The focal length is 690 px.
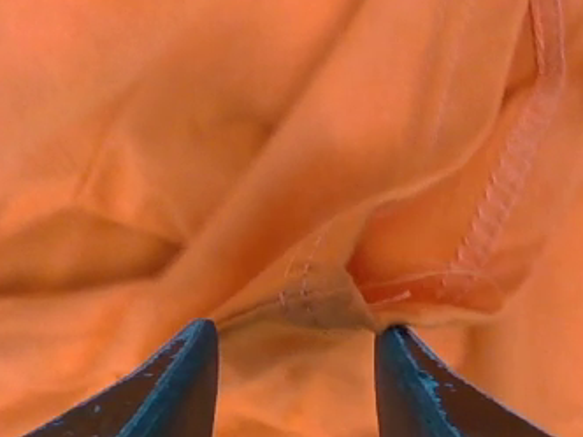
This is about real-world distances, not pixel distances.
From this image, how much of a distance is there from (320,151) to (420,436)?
0.097 metres

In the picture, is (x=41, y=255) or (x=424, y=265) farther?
(x=41, y=255)

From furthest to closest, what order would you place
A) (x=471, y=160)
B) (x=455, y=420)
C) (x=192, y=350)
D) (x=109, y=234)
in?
(x=109, y=234), (x=471, y=160), (x=192, y=350), (x=455, y=420)

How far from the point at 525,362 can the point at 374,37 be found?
0.098 metres

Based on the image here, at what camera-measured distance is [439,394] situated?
9.8cm

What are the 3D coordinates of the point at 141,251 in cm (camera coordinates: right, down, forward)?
(-4.2, 0.9, 19.3)

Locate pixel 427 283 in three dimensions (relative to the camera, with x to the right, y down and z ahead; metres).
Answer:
(0.034, 0.016, 0.173)

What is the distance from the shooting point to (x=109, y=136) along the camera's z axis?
19.0cm

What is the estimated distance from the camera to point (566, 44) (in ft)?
0.538

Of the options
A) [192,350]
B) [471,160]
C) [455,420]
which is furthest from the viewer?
[471,160]

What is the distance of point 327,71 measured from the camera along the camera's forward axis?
0.576ft

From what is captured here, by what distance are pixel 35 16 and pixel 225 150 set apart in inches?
2.45

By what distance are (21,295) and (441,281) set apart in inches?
4.61

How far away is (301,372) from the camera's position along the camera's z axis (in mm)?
179

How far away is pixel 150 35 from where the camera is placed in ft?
0.609

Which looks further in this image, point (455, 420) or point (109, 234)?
point (109, 234)

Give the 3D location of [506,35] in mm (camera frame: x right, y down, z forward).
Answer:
(53, -45, 167)

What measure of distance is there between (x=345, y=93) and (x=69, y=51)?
0.248ft

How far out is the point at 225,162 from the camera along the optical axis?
186mm

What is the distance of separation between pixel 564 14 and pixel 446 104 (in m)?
0.034

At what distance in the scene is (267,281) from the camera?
173mm

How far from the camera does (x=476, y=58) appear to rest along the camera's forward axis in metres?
0.169

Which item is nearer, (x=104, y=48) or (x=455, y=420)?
(x=455, y=420)
